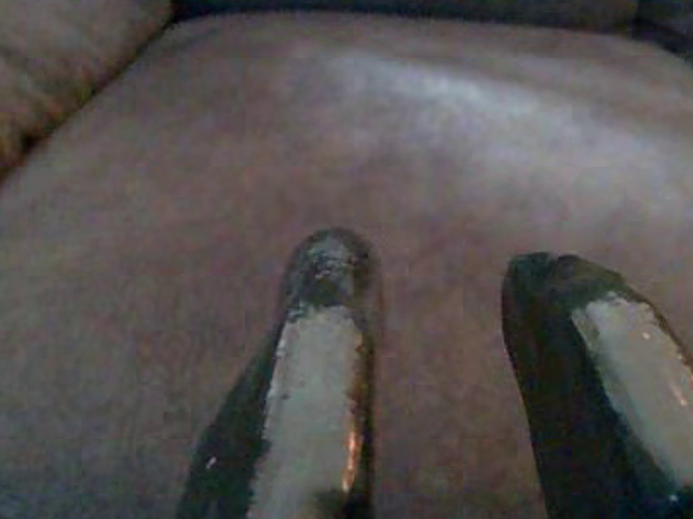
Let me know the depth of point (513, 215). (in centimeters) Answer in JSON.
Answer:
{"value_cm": 32.5}
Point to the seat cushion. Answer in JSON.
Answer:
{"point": [457, 130]}
